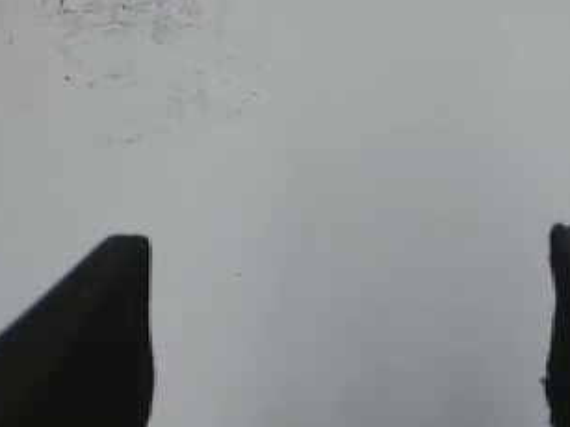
What's the camera depth reading for the spot at pixel (491,219)? 0.356 meters.
What's the camera depth reading for the spot at pixel (359,426)? 0.322 meters.
What's the camera depth reading for the spot at pixel (422,221)? 0.355 meters.
What's the camera depth reading for the spot at pixel (225,90)? 0.380 meters.
What's the camera depth reading for the spot at pixel (166,281)? 0.343 meters.
